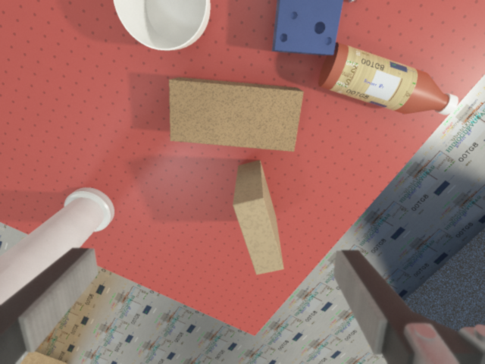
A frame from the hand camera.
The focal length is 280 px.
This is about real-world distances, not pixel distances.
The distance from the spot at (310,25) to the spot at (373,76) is 11.2 centimetres.
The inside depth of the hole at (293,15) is 0.4 centimetres.
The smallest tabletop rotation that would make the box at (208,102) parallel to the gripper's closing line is 4 deg.
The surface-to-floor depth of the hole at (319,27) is 0.9 centimetres.
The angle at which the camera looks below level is 67 deg.
